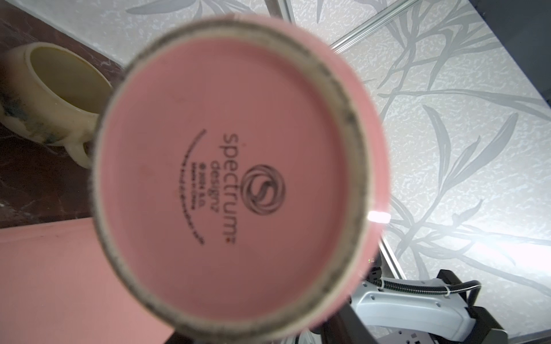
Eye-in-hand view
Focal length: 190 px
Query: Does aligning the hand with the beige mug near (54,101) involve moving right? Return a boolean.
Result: false
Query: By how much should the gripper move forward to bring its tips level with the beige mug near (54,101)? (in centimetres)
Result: That'd be 15 centimetres.
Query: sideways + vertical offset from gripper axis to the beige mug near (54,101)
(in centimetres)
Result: Move the gripper 23 centimetres left and 6 centimetres up.
